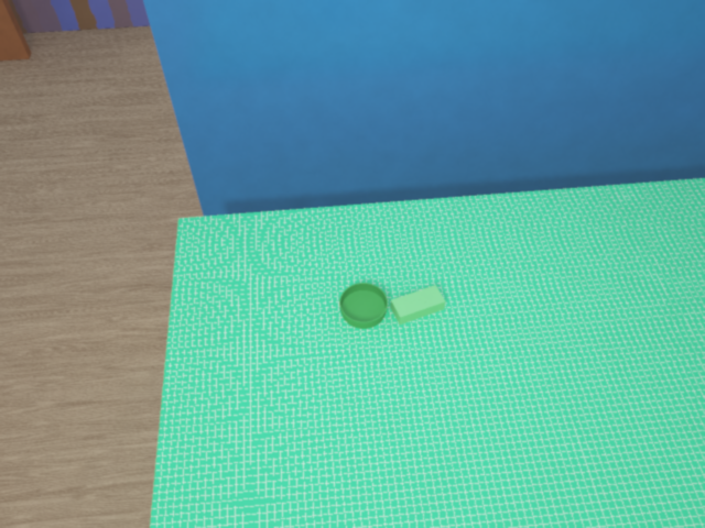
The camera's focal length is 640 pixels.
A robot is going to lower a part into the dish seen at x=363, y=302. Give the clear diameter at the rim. Approx. 3 inches
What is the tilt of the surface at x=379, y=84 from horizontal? Approx. 90°
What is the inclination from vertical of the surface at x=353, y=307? Approx. 90°
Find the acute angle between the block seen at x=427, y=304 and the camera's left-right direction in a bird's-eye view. Approx. 22°
